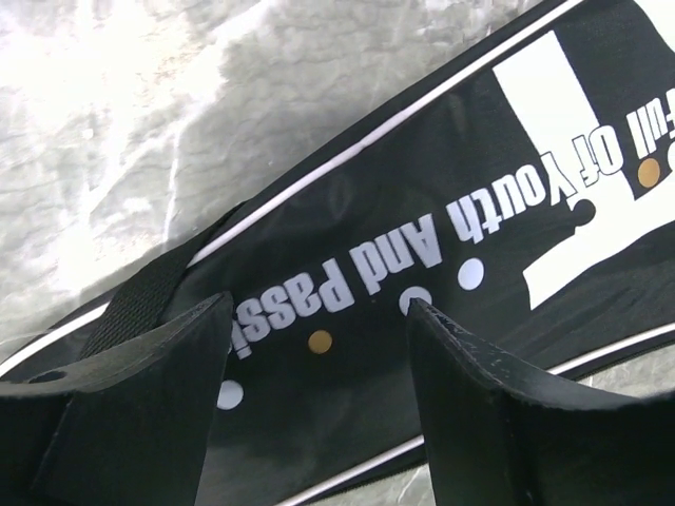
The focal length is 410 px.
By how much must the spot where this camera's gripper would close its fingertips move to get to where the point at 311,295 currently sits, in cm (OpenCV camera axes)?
(-0.4, -0.2, 1.3)

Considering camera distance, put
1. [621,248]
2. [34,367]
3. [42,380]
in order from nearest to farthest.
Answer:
[42,380], [34,367], [621,248]

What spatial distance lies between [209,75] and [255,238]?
0.061 meters

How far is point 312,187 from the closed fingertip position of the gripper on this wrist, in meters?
0.044

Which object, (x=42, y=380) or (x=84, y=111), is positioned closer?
(x=42, y=380)

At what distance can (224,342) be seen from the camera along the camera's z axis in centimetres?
13.7

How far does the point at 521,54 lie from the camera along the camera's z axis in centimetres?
15.7

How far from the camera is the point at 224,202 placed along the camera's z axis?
16.4 cm

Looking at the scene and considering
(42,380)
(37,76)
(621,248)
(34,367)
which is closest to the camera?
(42,380)

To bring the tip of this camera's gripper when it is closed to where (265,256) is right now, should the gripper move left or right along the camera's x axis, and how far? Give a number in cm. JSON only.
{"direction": "left", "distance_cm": 2.1}

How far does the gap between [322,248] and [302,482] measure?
11.1cm

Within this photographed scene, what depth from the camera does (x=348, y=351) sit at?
0.562 ft

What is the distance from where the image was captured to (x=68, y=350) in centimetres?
16.0

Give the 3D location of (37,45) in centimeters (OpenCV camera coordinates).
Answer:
(-9.8, -6.9, 13.4)

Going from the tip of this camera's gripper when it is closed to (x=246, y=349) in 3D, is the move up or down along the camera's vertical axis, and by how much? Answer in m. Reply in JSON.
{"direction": "down", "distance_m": 0.020}

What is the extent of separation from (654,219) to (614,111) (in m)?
0.054

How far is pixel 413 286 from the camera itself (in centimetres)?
16.8

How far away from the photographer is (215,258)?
0.156 m

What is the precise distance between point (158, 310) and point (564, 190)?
0.168 metres

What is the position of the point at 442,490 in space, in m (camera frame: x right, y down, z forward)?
(0.026, 0.058, 0.100)

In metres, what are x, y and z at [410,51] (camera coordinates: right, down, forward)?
(0.029, -0.081, 0.162)

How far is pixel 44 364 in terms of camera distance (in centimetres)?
16.1

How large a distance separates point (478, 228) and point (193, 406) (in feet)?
0.400

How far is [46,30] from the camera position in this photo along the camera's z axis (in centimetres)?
13.4

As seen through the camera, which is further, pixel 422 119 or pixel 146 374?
pixel 422 119
